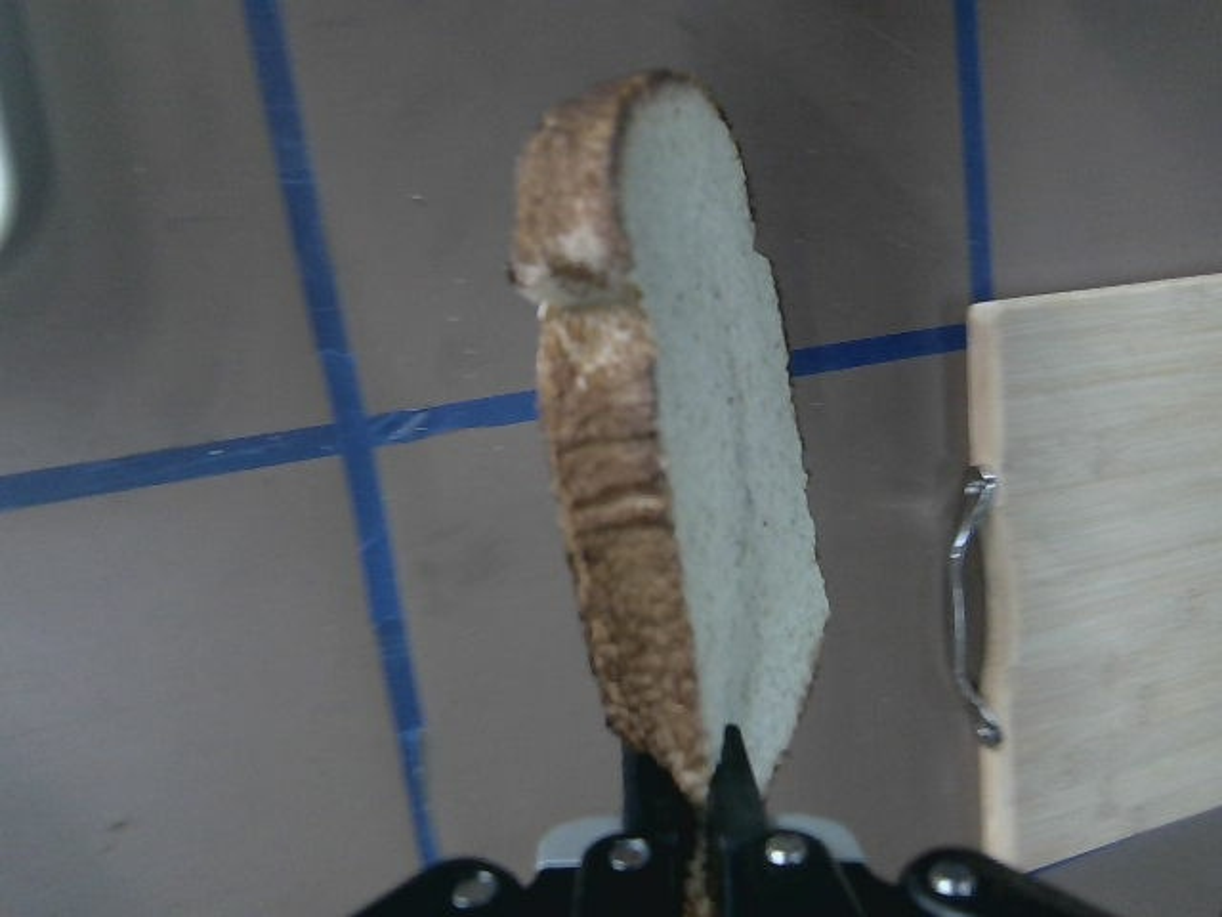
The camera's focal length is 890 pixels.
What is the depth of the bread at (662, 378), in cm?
13.3
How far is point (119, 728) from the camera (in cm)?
27.0
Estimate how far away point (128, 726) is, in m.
0.271
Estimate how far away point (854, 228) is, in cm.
31.6
